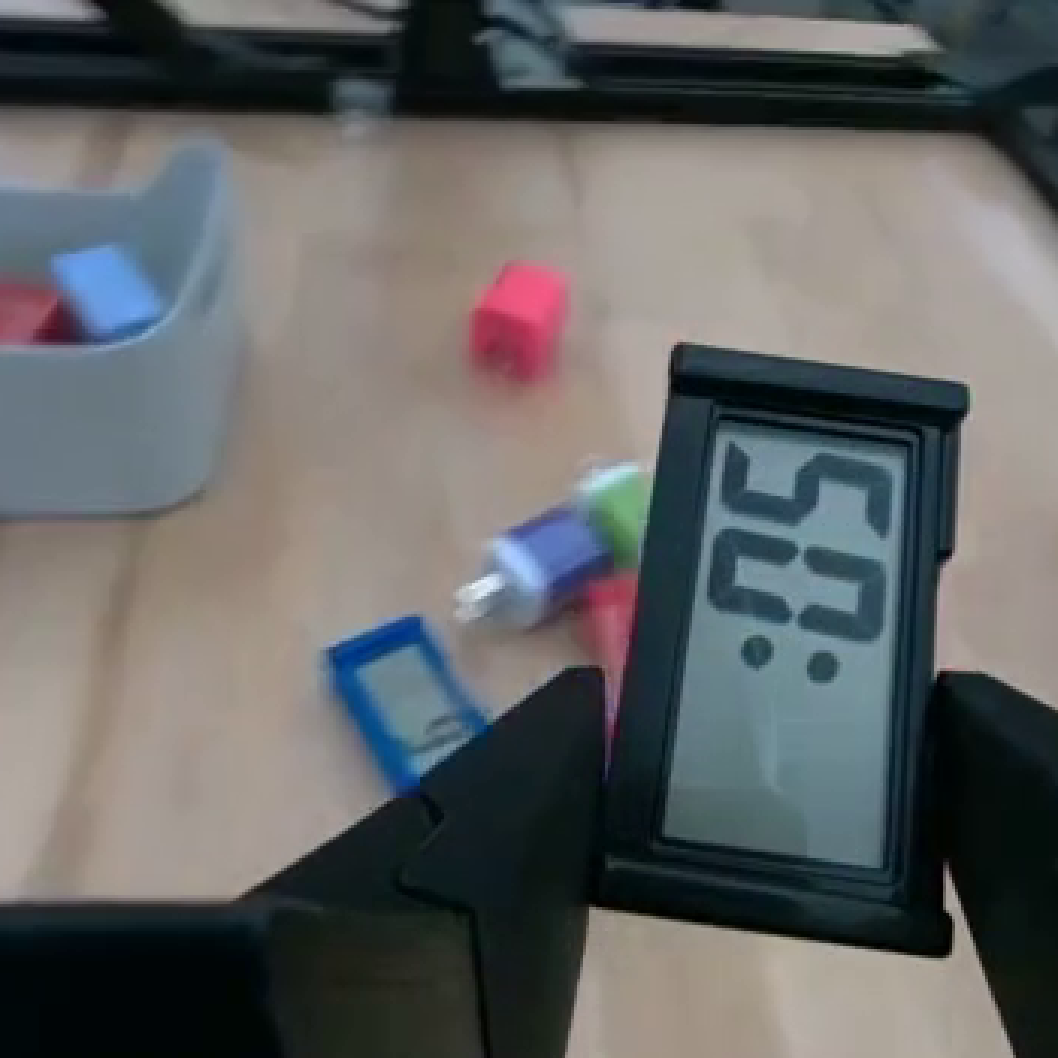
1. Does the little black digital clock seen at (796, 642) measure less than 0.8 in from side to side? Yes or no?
No
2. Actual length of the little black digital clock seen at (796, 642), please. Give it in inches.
2.4 in
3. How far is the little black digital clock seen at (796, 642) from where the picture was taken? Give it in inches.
4.1 in
